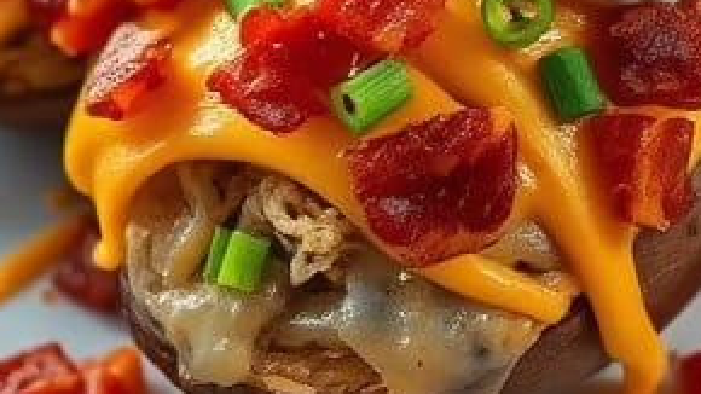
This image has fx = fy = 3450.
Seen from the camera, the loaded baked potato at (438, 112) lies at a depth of 0.455 m.
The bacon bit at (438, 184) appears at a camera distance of 0.452 m.
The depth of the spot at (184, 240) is 0.469 m.
